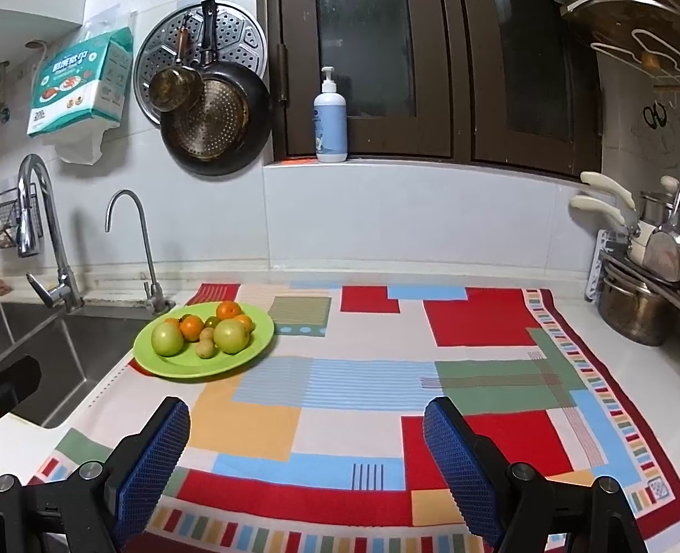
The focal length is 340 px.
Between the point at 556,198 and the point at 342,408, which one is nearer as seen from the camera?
the point at 342,408

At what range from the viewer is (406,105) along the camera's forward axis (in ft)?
2.053

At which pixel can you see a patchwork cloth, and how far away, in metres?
(357, 394), 0.388 metres

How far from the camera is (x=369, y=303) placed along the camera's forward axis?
616mm

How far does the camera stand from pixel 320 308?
0.600 metres

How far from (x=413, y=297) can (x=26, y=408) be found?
86.2 cm

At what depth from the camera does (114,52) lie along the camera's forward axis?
1.502 feet

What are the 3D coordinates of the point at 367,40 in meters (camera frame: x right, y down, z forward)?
(0.068, -0.486, 0.579)

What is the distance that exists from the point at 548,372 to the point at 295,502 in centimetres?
38.3

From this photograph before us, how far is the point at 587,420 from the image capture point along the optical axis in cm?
31.4

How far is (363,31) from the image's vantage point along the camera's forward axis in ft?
1.876

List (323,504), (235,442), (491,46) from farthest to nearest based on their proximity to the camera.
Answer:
(491,46) → (235,442) → (323,504)

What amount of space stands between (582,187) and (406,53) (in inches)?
18.20

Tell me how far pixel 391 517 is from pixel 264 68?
682 mm

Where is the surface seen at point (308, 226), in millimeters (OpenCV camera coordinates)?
(-60, -97, 650)

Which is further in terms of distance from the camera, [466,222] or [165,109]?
[466,222]

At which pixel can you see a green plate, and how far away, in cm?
(169, 366), 40.5 cm

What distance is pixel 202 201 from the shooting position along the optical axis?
638 millimetres

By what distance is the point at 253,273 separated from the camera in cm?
67.7
